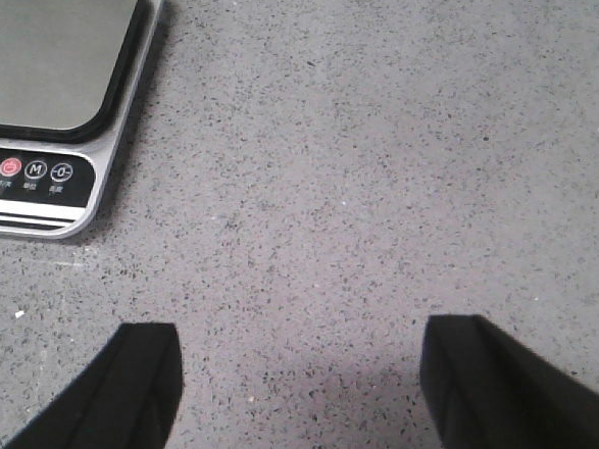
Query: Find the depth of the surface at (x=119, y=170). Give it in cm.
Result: 30.4 cm or so.
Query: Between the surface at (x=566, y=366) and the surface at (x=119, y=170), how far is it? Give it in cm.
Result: Just about 27.0 cm.
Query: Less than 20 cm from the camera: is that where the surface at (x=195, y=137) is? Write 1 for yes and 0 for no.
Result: 0
